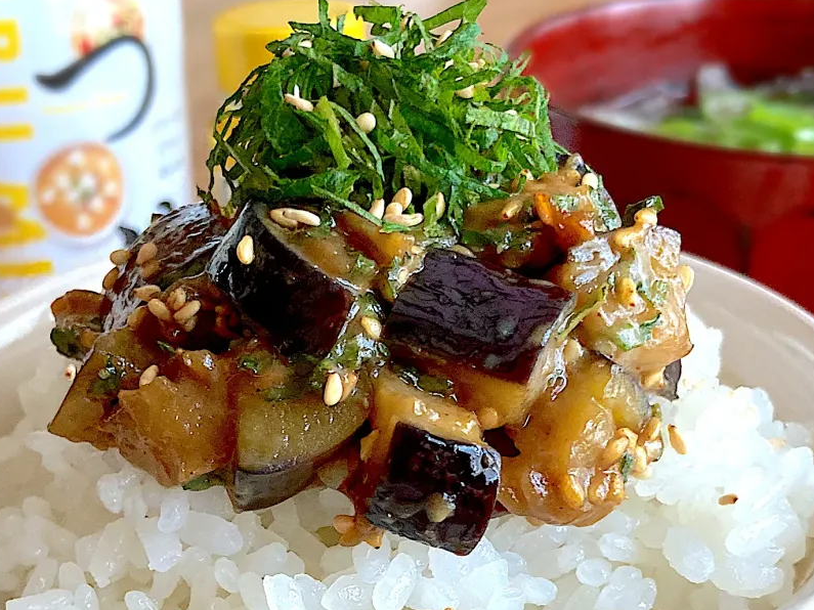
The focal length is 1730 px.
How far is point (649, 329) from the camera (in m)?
0.21
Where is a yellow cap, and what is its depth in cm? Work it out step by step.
Position in the image: (265, 29)
Opposite edges: (216, 53), (351, 2)
Apparent span = sqrt((351 - 216)**2 + (53 - 2)**2) = 144 px
Physical span ~ 2.8 cm
Distance from the camera = focal length * physical span / apparent span = 1730 * 2.8 / 144 = 33.6 cm
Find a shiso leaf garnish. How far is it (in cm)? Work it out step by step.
Position in the image: (411, 104)
Opposite edges: (217, 129), (546, 104)
Apparent span = sqrt((546 - 217)**2 + (129 - 104)**2) = 330 px
Physical span ~ 4.1 cm
Distance from the camera = focal length * physical span / apparent span = 1730 * 4.1 / 330 = 21.5 cm
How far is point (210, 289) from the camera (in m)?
0.21
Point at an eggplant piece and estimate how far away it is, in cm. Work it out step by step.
Position in the image: (477, 315)
Opposite edges: (391, 309), (565, 323)
Apparent span = sqrt((565 - 391)**2 + (323 - 309)**2) = 175 px
Physical span ~ 2.0 cm
Distance from the camera = focal length * physical span / apparent span = 1730 * 2.0 / 175 = 19.8 cm
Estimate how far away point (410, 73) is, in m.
0.21
